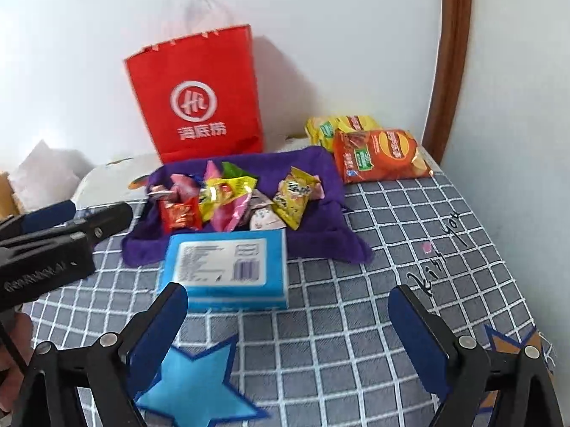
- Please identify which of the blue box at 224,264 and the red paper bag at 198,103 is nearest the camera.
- The blue box.
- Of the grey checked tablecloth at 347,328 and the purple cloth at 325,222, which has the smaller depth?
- The grey checked tablecloth.
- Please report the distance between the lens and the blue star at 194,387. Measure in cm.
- Around 24.1 centimetres.
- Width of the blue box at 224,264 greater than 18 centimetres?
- No.
